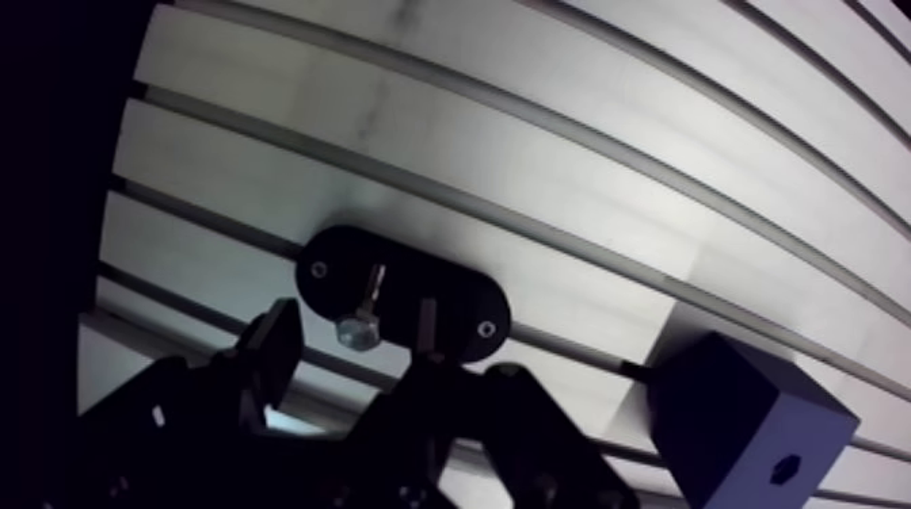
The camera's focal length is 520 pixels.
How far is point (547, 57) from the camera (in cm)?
21.6
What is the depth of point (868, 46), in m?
0.209
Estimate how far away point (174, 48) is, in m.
0.209
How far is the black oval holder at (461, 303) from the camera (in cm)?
24.1
